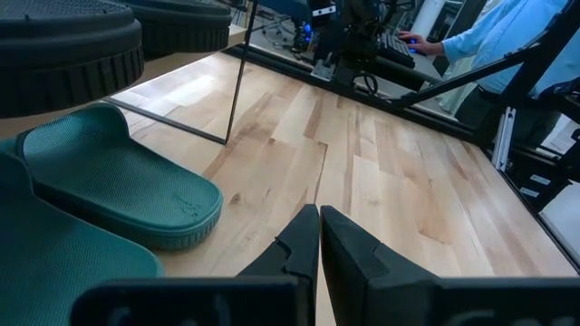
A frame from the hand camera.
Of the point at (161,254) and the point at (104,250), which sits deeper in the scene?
the point at (161,254)
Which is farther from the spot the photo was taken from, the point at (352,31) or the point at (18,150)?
the point at (352,31)
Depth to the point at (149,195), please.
9.6 inches
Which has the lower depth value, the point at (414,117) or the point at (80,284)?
the point at (80,284)
